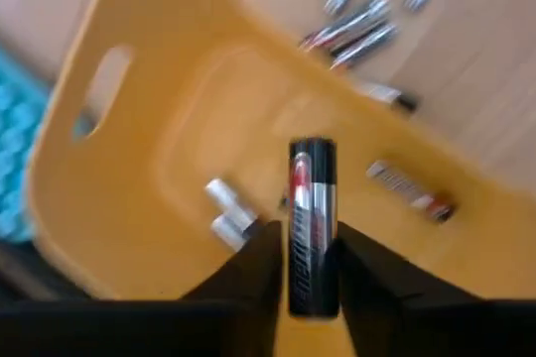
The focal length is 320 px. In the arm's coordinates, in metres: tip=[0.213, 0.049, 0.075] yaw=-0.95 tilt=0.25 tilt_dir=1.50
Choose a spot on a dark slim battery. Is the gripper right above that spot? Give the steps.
Dark slim battery: at (315, 302)
Spot straight below the gripper: (306, 238)
Error right in the picture ≈ 0.005 m
Error up in the picture ≈ -0.008 m
Picture right, in the arm's axes = (cos(yaw), sin(yaw)) = (cos(-0.95), sin(-0.95)) = (0.582, -0.813)
Picture up, in the arm's axes = (-sin(yaw), cos(yaw)) = (0.813, 0.582)
Move = error right · picture right + error up · picture up = 0.005 · (0.582, -0.813) + (-0.008) · (0.813, 0.582) = (-0.004, -0.009) m
Goal = tip + move = (0.213, 0.049) + (-0.004, -0.009) = (0.209, 0.040) m
Distance to move = √((-0.004)² + (-0.009)²) = 0.010 m
Lined up (within 0.02 m)? 0.010 < 0.02, so yes
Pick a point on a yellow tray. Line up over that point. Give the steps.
Yellow tray: at (224, 93)
Spot straight below the gripper: (306, 238)
Error right in the picture ≈ -0.061 m
Error up in the picture ≈ 0.056 m
Picture right, in the arm's axes = (cos(yaw), sin(yaw)) = (cos(-0.95), sin(-0.95)) = (0.582, -0.813)
Picture up, in the arm's axes = (-sin(yaw), cos(yaw)) = (0.813, 0.582)
Move = error right · picture right + error up · picture up = -0.061 · (0.582, -0.813) + 0.056 · (0.813, 0.582) = (0.010, 0.082) m
Goal = tip + move = (0.213, 0.049) + (0.010, 0.082) = (0.223, 0.131) m
Distance to move = √(0.010² + 0.082²) = 0.083 m
Lined up before the move (within 0.02 m)? 0.083 ≥ 0.02, so no
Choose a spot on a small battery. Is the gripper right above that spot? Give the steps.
Small battery: at (434, 203)
Spot straight below the gripper: (306, 238)
Error right in the picture ≈ 0.064 m
Error up in the picture ≈ -0.008 m (measured in the arm's xy plane; from this camera angle, the point appears above the landing spot)
Picture right, in the arm's axes = (cos(yaw), sin(yaw)) = (cos(-0.95), sin(-0.95)) = (0.582, -0.813)
Picture up, in the arm's axes = (-sin(yaw), cos(yaw)) = (0.813, 0.582)
Move = error right · picture right + error up · picture up = 0.064 · (0.582, -0.813) + (-0.008) · (0.813, 0.582) = (0.031, -0.057) m
Goal = tip + move = (0.213, 0.049) + (0.031, -0.057) = (0.244, -0.008) m
Distance to move = √(0.031² + (-0.057)²) = 0.065 m
Lined up (within 0.02 m)? 0.065 ≥ 0.02, so no
